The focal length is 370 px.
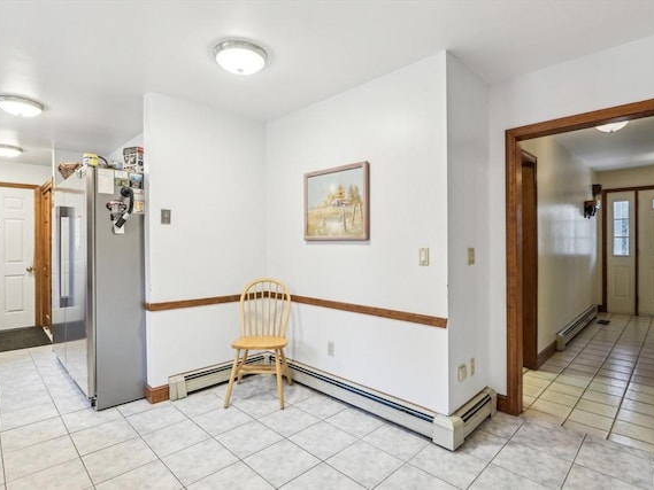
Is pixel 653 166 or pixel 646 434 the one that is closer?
pixel 646 434

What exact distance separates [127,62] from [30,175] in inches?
166

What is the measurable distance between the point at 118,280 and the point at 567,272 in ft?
16.6

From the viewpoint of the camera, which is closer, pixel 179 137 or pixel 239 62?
pixel 239 62

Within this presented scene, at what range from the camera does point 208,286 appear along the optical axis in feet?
10.8

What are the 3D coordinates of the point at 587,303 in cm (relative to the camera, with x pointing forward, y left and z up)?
(608, -422, -95)

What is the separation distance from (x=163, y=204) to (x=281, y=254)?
3.79 feet

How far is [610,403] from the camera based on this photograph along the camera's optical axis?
3.00 m

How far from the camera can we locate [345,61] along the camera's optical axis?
2.49 metres

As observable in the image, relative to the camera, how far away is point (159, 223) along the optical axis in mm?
2973

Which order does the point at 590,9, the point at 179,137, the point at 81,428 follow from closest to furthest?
1. the point at 590,9
2. the point at 81,428
3. the point at 179,137

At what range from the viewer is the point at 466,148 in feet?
8.53

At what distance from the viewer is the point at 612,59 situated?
93.5 inches

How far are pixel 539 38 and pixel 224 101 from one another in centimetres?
236

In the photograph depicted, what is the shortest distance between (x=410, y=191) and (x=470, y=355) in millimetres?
1249

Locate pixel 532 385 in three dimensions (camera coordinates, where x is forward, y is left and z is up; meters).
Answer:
(3.38, -1.86, -1.27)

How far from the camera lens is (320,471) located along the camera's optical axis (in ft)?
6.82

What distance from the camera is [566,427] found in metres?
2.61

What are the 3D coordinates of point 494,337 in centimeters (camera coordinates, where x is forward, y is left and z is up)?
(288, -130, -72)

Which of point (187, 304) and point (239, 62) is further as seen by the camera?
point (187, 304)

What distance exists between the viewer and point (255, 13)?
1.94m

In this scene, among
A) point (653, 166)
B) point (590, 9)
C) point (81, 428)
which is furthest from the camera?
point (653, 166)

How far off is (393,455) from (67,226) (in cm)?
333
